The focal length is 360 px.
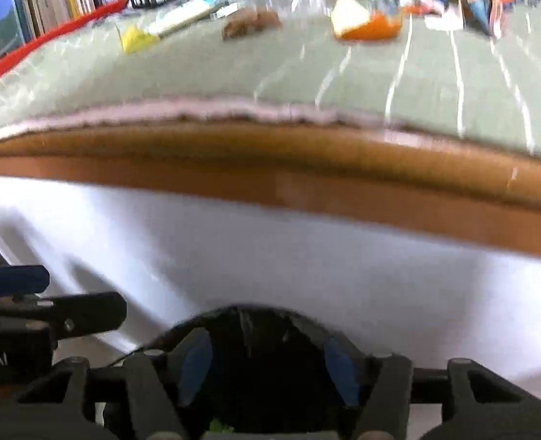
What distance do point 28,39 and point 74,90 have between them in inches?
20.13

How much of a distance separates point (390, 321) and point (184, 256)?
0.206 m

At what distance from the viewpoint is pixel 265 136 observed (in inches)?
6.55

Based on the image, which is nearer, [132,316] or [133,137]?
[133,137]

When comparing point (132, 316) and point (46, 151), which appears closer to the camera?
point (46, 151)

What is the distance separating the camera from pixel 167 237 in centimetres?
33.9

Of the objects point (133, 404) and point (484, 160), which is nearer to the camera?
point (133, 404)

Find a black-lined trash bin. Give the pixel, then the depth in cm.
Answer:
(256, 357), 37.4 cm

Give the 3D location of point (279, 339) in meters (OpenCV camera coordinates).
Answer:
(0.010, 0.122, 0.358)

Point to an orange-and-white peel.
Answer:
[366,20]

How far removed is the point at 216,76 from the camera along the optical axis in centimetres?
19.7

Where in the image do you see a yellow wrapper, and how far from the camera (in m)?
(137, 39), 0.313 m

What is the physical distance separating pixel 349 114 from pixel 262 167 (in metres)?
0.065

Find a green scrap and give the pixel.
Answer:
(220,426)

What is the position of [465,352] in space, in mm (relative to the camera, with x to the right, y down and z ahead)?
(183, 120, 286)

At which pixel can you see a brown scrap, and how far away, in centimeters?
[252, 22], 27.2 centimeters

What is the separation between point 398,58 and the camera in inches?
7.18

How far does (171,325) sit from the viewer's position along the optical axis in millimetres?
504

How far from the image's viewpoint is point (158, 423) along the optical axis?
0.058 metres

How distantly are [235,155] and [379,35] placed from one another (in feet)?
0.420

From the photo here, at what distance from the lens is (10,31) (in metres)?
0.522

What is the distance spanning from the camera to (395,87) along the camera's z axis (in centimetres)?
15.2
